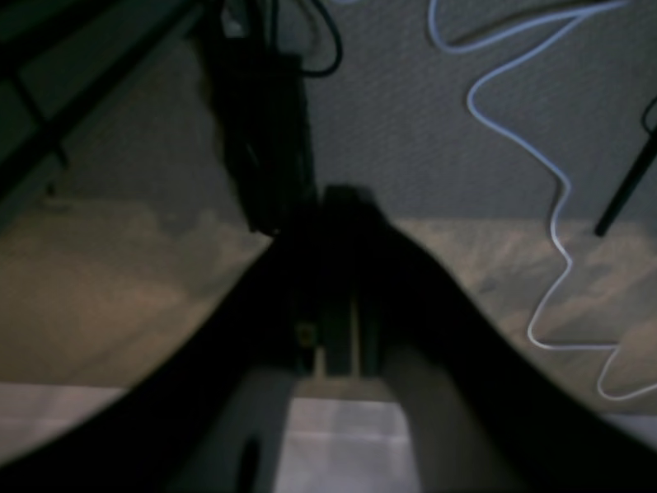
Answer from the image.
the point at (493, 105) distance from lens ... 38 cm
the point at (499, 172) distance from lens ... 43 cm
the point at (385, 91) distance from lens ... 38 cm
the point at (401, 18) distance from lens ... 34 cm
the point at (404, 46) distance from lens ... 35 cm
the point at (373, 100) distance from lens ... 38 cm
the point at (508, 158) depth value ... 42 cm
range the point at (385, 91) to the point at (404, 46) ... 4 cm
